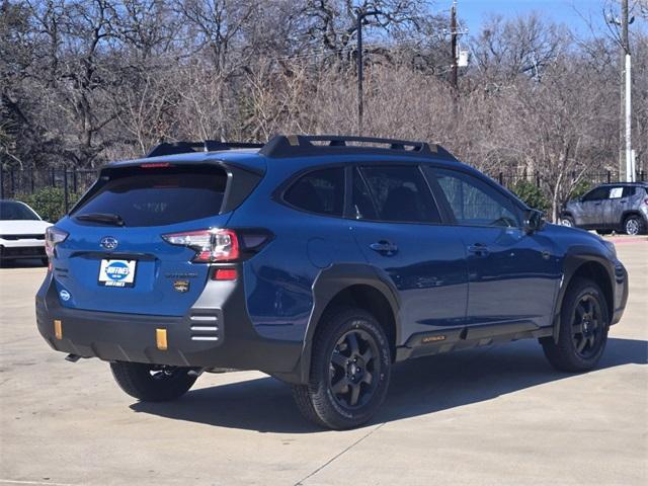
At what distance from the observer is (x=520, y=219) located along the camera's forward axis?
8570 mm

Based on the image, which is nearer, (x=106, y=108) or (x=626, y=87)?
(x=626, y=87)

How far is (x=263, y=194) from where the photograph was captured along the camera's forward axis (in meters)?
6.64

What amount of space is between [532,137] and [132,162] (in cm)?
2858

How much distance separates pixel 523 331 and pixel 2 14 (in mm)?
34139

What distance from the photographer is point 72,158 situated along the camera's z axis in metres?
41.9

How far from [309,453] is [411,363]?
3273 mm

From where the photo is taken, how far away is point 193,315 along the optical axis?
6.30 meters

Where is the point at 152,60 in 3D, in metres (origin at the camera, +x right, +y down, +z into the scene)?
(-6.33, -6.74, 39.38)

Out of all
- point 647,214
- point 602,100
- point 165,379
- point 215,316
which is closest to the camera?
point 215,316

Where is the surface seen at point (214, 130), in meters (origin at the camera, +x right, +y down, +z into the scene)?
(-3.44, -3.53, 33.41)

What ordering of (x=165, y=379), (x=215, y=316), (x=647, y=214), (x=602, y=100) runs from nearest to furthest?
(x=215, y=316), (x=165, y=379), (x=647, y=214), (x=602, y=100)

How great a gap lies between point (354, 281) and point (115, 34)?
35800 millimetres

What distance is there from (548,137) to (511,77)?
66.6 feet

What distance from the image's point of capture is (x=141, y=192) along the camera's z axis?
23.1 ft

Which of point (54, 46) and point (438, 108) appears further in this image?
point (54, 46)

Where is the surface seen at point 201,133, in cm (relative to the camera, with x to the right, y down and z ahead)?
(-380, -342, 3328)

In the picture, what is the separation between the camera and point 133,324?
257 inches

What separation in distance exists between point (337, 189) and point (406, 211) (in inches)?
25.8

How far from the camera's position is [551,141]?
112 ft

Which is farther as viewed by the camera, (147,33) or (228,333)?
(147,33)

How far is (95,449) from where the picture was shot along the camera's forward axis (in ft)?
21.8

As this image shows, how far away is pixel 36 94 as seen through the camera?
40.2 meters
